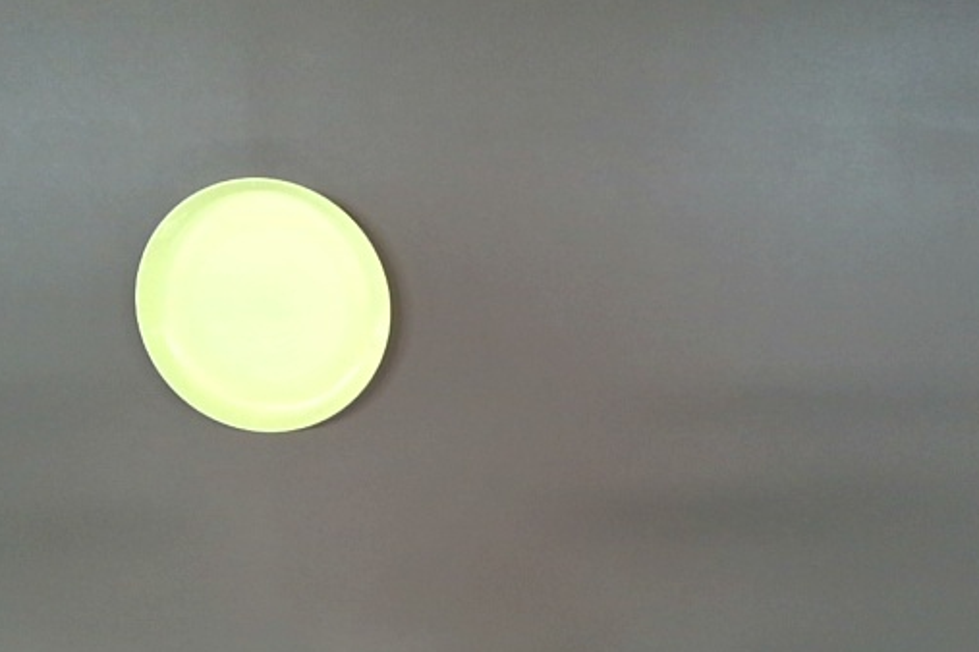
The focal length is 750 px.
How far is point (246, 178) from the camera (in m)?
0.54
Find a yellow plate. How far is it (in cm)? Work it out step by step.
Position in the image: (261, 292)
Edges: (136, 304), (389, 304)
Size in the image = 389 - 136 = 253 px
Actual size ≈ 18.4 cm
Depth = focal length * actual size / size in the image = 750 * 18.4 / 253 = 54.5 cm
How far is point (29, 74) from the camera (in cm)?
51.6
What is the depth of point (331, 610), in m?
0.63
